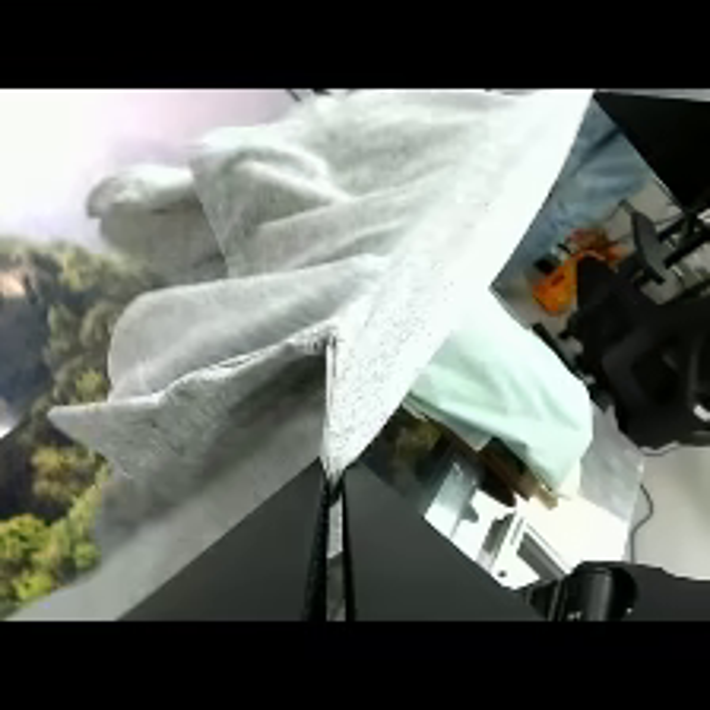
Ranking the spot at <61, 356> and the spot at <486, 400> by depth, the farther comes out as the spot at <486, 400>.
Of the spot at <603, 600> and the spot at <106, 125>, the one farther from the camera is the spot at <106, 125>.
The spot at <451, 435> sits 0.928 m from the camera.
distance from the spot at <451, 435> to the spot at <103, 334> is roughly 0.443 m
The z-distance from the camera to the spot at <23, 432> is 0.598 m.
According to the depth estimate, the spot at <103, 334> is 0.683 m from the camera.
